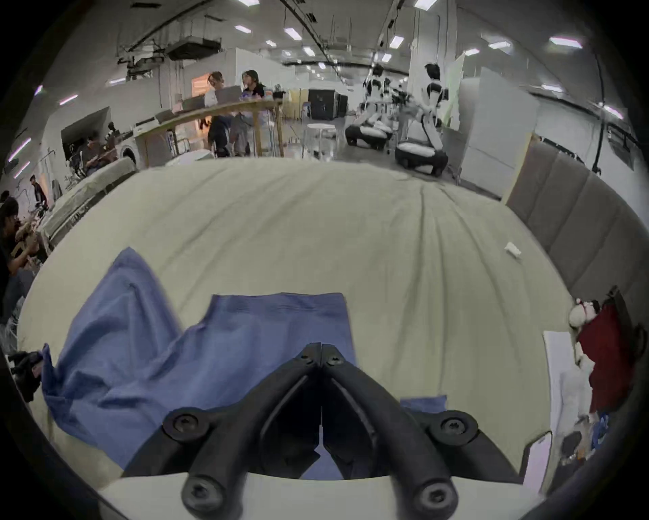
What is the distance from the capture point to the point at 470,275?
273mm

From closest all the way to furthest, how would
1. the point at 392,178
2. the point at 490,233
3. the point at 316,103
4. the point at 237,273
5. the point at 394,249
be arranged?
1. the point at 237,273
2. the point at 394,249
3. the point at 490,233
4. the point at 392,178
5. the point at 316,103

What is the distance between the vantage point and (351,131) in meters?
2.674

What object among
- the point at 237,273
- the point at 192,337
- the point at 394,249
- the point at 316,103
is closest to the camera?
the point at 192,337

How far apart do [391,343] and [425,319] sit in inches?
2.34

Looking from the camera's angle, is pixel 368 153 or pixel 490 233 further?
pixel 368 153

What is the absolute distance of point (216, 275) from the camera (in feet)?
0.812

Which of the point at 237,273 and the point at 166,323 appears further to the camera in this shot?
the point at 237,273

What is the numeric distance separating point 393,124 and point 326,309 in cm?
353.8

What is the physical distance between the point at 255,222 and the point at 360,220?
20.0 centimetres

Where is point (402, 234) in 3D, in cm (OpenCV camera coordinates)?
(14.5, -4.7, 33.8)

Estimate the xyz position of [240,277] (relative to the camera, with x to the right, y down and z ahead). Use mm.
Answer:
(-116, 24, 248)

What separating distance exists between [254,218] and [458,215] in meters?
0.498

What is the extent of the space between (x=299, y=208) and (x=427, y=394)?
0.375m

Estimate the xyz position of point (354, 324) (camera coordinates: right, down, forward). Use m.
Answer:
(0.034, 0.073, 0.210)

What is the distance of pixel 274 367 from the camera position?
165mm

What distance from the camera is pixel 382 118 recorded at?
258.8cm

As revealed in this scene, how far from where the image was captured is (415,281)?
26.0cm

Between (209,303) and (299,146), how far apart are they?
3.105m

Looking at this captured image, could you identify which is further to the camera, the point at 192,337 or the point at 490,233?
the point at 490,233

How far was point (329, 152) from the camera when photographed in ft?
7.223

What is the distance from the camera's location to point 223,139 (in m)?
1.840

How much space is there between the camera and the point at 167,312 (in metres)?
0.193
